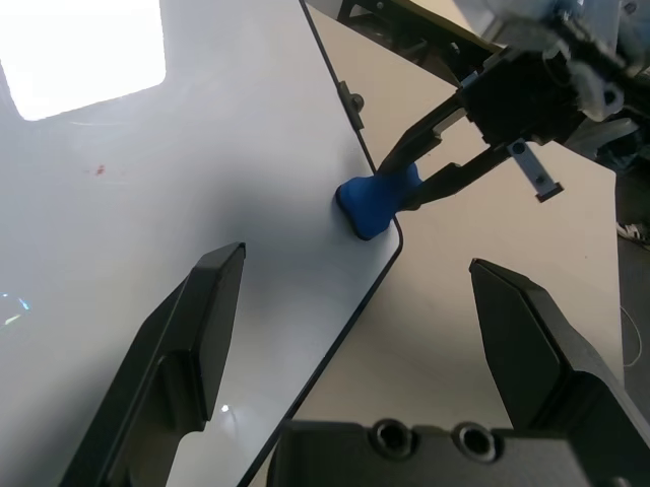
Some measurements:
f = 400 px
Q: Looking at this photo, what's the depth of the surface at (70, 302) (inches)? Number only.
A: 5.4
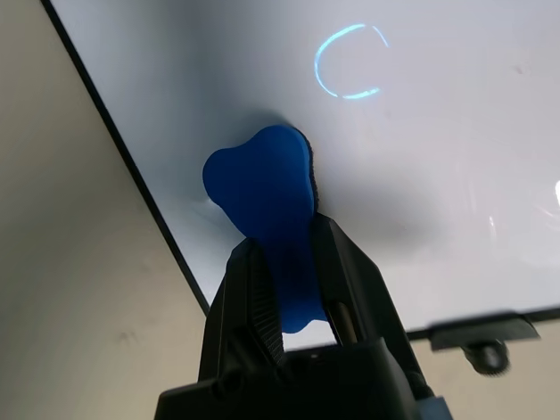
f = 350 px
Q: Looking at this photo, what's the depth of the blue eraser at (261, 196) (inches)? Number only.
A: 4.9
